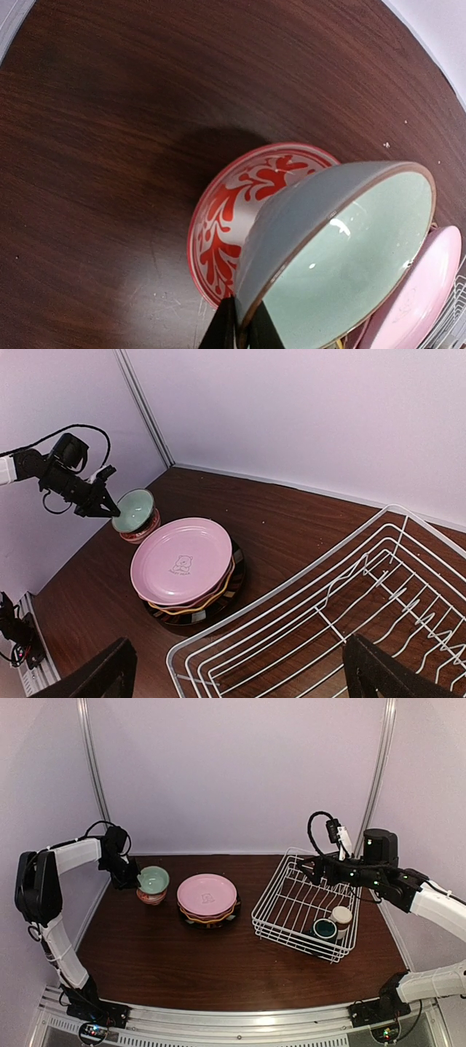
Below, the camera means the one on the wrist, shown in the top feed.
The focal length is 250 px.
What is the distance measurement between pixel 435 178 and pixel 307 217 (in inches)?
13.16

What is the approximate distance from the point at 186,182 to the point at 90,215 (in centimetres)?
7.6

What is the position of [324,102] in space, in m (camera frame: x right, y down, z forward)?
(0.075, -0.070, 0.199)

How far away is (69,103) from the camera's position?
0.453 ft

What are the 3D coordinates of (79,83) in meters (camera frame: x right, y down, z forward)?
(-0.112, -0.069, 0.138)

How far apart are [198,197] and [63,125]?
11.4cm

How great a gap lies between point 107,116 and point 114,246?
0.310 ft

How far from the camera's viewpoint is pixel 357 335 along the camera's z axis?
6.62 inches

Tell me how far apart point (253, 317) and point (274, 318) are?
0.053 metres

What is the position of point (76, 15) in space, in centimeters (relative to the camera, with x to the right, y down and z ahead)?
(-12.3, -12.5, 12.6)

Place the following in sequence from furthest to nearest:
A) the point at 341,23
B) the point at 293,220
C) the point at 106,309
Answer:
the point at 341,23, the point at 106,309, the point at 293,220

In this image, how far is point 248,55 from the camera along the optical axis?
0.173 metres

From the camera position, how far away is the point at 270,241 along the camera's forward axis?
75 mm

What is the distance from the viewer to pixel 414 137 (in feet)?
0.813

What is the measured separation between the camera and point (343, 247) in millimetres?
132

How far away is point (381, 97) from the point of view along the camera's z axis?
0.221 meters

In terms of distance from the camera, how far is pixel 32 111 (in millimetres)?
129

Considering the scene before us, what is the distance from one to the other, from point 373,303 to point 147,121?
193 millimetres

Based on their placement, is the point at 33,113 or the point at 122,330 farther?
the point at 122,330

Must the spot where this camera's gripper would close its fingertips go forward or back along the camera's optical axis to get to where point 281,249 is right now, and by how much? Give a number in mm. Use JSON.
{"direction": "back", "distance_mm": 25}

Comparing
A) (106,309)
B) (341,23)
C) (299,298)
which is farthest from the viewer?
(341,23)

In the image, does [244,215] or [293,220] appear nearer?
[293,220]

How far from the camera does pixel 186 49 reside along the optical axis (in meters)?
0.158

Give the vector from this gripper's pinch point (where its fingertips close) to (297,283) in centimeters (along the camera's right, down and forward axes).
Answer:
(3.2, 0.4, 3.5)

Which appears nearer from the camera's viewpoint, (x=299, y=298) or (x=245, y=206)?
(x=299, y=298)

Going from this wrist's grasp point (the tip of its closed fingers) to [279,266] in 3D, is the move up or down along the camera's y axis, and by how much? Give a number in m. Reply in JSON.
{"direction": "up", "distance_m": 0.030}

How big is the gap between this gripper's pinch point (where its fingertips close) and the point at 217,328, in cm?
2.6
